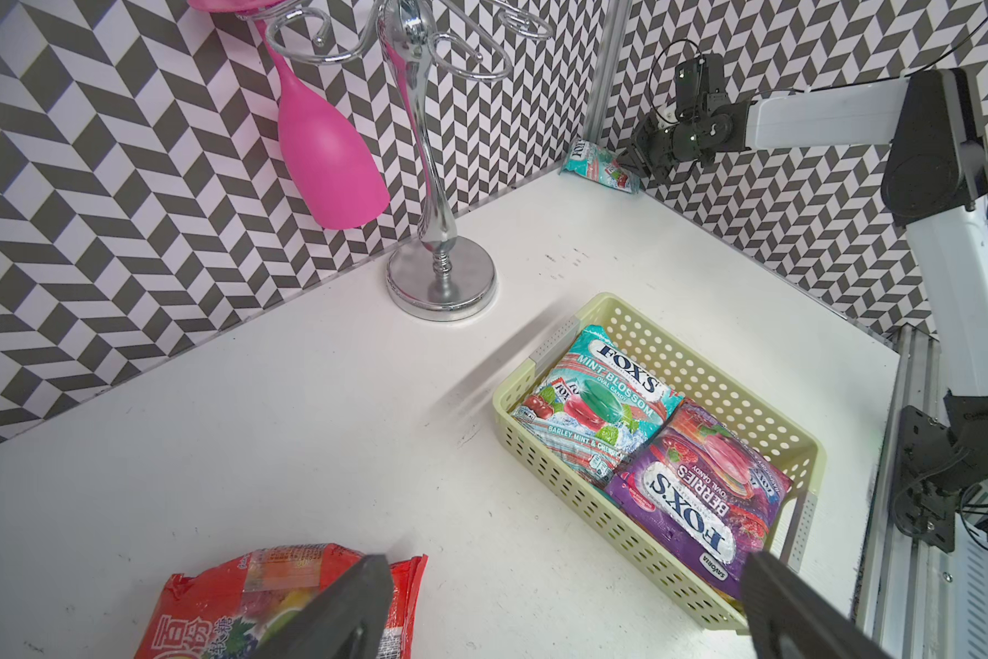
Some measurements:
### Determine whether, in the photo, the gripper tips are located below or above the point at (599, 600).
In the photo, the gripper tips are above the point at (599, 600).

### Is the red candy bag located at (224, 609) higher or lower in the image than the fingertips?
The red candy bag located at (224, 609) is lower in the image.

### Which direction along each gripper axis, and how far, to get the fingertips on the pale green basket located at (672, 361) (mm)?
Using the gripper's own axes, the move from the fingertips to the pale green basket located at (672, 361) is 152 mm right, 123 mm down and 327 mm forward.

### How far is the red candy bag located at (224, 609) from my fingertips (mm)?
Around 292 mm to the red candy bag located at (224, 609).

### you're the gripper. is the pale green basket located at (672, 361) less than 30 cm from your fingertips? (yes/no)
no

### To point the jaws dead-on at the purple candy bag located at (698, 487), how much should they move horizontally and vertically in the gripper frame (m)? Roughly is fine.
The sideways and vertical offset from the gripper's axis to the purple candy bag located at (698, 487) is 0.14 m right and 0.17 m down.

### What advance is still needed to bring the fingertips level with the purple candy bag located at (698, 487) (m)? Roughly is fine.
The purple candy bag located at (698, 487): 0.19 m.

